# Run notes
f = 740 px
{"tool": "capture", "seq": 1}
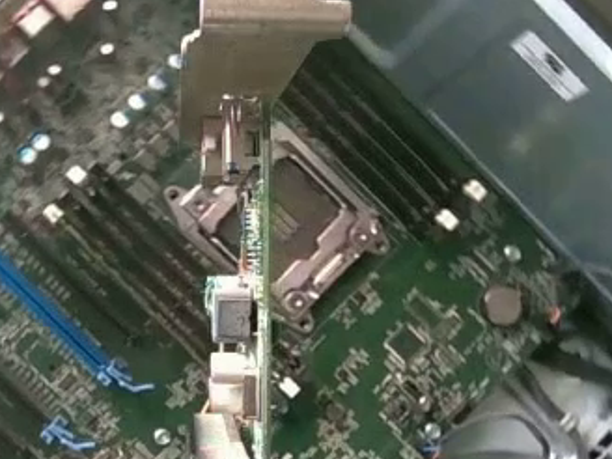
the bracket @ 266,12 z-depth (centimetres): 11.9
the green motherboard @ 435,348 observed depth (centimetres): 39.2
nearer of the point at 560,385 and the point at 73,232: point at 73,232
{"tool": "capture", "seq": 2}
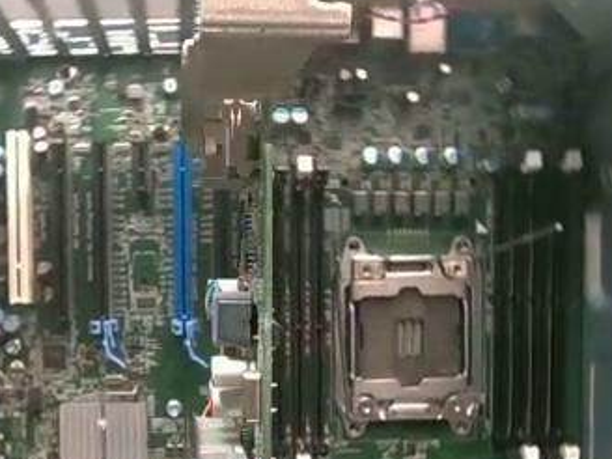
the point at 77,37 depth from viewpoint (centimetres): 34.5
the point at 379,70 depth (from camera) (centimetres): 39.5
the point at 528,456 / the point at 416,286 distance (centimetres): 10.0
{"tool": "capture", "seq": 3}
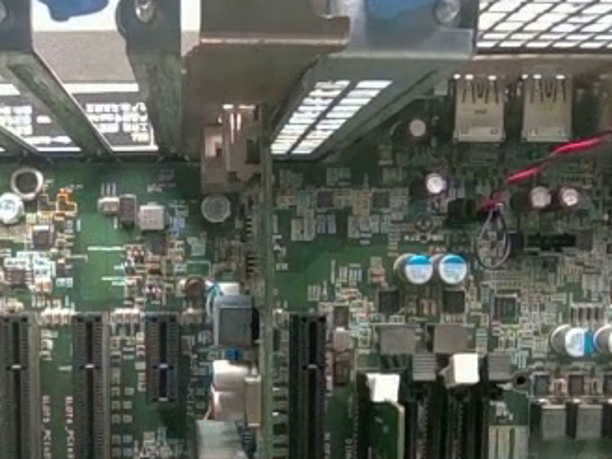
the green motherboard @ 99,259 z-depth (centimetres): 20.4
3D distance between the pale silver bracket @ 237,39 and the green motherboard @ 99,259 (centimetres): 12.2
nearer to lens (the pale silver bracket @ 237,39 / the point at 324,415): pale silver bracket @ 237,39
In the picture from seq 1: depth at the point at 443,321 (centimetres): 39.3
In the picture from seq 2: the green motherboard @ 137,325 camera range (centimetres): 36.6
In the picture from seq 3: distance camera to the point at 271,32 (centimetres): 9.8
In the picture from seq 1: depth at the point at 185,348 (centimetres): 36.6
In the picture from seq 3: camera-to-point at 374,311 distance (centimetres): 21.5
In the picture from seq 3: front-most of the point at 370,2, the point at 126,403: point at 370,2
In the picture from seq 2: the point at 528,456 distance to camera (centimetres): 37.4
